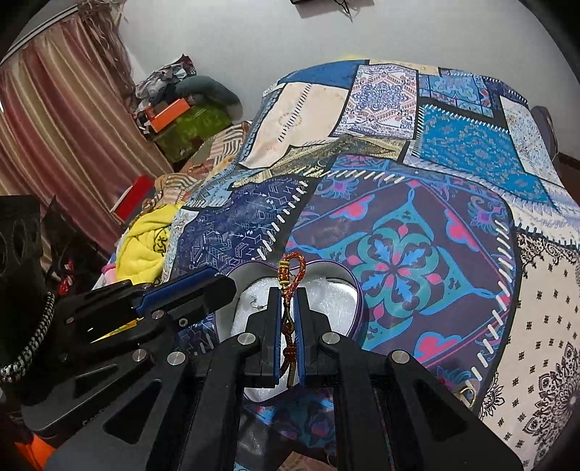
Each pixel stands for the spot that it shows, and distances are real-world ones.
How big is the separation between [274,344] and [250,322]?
1.8 cm

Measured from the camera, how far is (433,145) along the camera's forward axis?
28.6 cm

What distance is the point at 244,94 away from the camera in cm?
136.7

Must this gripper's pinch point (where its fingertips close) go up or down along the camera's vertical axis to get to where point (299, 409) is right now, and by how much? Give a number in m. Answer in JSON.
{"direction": "down", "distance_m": 0.075}

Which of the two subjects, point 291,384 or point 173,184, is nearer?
point 291,384

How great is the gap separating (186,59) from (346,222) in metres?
1.824

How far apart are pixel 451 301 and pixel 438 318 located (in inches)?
0.55

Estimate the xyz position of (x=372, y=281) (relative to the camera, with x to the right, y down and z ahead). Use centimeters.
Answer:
(6.3, 3.0, 14.7)

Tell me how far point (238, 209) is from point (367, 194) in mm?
141

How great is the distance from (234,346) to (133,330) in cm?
5.2

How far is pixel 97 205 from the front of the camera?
4.033 ft

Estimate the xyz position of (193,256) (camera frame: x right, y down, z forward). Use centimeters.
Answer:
(-10.4, 1.9, 24.5)

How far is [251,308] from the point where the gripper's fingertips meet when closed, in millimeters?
38

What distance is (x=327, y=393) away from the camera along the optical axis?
4.66 inches

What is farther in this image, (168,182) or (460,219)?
(168,182)

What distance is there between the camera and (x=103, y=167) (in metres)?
1.240

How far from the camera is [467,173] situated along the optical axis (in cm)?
19.7

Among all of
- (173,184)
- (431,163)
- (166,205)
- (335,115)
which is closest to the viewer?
(431,163)

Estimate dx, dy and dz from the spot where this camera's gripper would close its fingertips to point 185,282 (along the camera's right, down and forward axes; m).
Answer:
(-0.062, -0.010, 0.001)

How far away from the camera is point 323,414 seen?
110 mm

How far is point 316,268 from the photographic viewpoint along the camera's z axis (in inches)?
5.70

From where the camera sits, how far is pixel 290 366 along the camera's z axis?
0.104 m

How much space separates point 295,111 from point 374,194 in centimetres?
38.7

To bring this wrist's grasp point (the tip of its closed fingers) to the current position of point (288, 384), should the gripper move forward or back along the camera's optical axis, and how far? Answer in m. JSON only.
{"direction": "back", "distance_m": 0.030}

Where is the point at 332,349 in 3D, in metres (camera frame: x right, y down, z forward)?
(0.018, 0.039, 0.073)

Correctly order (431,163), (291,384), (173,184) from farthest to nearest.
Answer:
(173,184) → (431,163) → (291,384)

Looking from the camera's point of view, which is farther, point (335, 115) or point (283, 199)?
point (335, 115)
